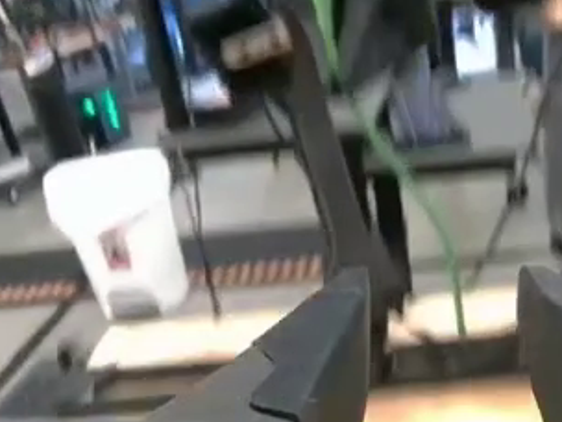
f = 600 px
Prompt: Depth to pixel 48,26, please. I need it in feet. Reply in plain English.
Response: Somewhere near 16 ft.

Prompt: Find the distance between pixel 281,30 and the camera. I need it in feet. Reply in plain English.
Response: 1 ft.

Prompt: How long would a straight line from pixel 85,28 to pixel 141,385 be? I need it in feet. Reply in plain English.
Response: My estimate is 16 ft.

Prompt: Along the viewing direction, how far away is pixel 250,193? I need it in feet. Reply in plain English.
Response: 13 ft.

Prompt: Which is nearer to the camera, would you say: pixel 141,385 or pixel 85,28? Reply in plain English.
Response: Pixel 141,385 is closer to the camera.

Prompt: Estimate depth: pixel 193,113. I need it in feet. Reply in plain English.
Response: Roughly 4 ft from the viewpoint.

